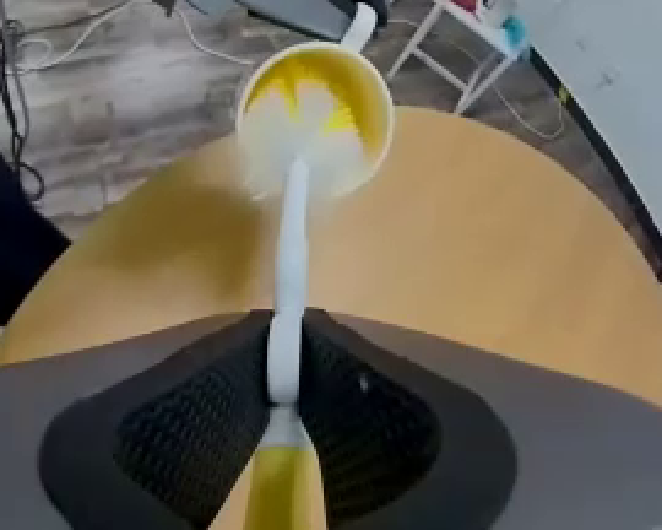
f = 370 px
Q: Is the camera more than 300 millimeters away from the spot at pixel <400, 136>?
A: yes
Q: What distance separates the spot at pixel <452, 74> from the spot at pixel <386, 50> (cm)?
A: 37.1 centimeters
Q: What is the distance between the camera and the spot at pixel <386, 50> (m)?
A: 1.548 meters
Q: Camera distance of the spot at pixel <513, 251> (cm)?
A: 46.6 centimeters
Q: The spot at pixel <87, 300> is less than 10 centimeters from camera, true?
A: no
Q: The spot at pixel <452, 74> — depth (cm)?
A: 165.1 centimeters
